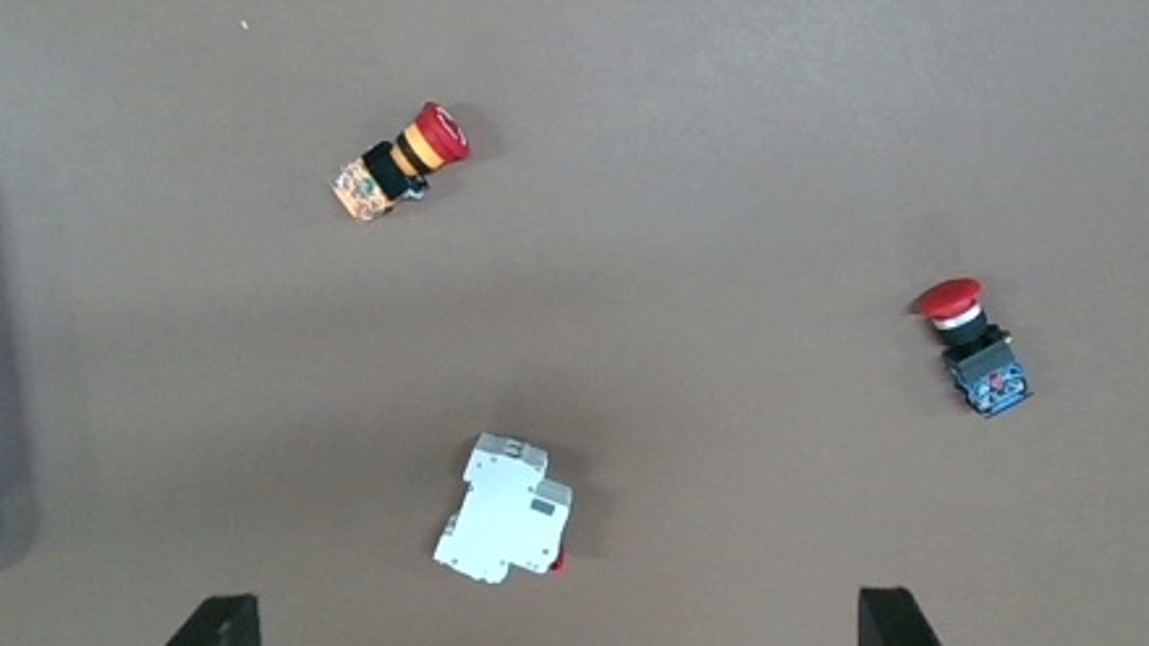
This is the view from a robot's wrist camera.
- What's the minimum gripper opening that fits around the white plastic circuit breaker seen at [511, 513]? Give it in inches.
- Something like 2.4 in.
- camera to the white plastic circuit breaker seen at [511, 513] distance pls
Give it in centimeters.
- It's roughly 59.7 cm from the lens.
